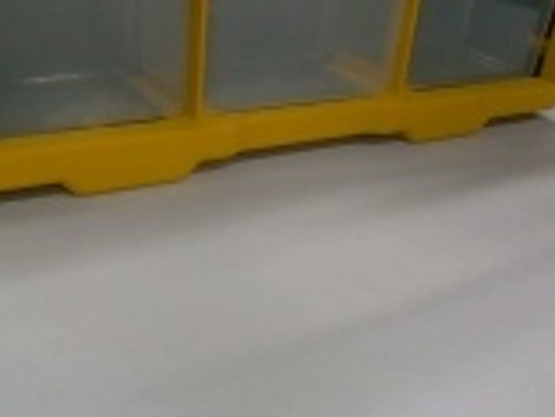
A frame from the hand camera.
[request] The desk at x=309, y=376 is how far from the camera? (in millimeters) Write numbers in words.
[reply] Two hundred forty-one millimetres
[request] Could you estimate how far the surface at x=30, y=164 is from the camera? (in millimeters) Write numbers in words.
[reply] Three hundred twelve millimetres
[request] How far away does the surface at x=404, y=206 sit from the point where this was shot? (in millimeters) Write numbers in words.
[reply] Three hundred sixty millimetres
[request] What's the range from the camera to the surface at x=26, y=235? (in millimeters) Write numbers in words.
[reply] Two hundred ninety-nine millimetres
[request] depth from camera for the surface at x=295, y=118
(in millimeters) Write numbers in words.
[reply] Three hundred eighty-three millimetres
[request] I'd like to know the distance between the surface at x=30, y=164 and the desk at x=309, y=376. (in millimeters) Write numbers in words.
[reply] One hundred forty-nine millimetres
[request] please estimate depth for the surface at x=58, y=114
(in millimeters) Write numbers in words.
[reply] Three hundred twenty-seven millimetres
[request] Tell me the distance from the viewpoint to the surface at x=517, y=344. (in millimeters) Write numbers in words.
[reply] Two hundred seventy millimetres
